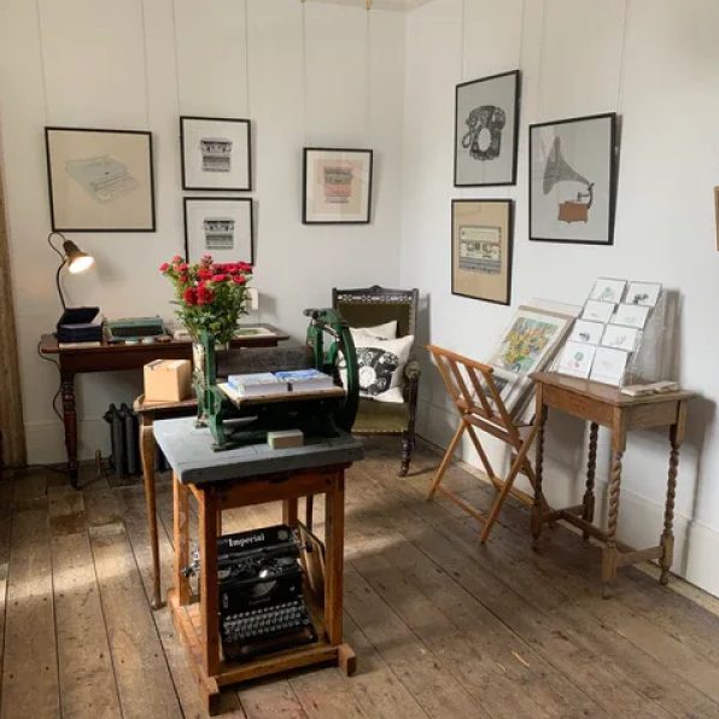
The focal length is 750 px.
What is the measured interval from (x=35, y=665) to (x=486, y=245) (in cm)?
317

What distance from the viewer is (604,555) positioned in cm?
323

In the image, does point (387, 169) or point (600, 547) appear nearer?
point (600, 547)

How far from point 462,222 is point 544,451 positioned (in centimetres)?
153

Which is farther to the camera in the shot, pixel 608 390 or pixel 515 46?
pixel 515 46

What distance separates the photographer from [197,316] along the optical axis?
2602mm

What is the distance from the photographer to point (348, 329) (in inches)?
104

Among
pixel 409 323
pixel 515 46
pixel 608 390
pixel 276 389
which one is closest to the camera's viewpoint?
pixel 276 389

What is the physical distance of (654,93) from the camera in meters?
3.26

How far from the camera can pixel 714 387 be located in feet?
10.2

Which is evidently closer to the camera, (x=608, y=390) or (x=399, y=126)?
(x=608, y=390)

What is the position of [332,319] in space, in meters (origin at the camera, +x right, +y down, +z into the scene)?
(-0.10, -0.14, 2.67)

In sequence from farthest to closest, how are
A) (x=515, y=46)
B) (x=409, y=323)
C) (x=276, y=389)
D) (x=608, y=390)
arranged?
1. (x=409, y=323)
2. (x=515, y=46)
3. (x=608, y=390)
4. (x=276, y=389)

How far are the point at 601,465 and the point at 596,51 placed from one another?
200cm

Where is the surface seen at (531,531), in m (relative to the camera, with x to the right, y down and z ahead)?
(0.86, 0.86, 3.73)

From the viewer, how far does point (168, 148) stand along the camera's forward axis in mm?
4728

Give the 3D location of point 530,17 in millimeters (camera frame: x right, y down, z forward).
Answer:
(907, -1817, 3963)

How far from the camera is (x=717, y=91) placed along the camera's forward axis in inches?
118

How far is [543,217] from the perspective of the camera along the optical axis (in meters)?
3.97

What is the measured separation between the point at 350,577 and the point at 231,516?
904 millimetres

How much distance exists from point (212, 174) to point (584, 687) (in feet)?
12.1

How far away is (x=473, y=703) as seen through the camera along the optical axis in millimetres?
2513

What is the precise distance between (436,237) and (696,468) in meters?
2.42
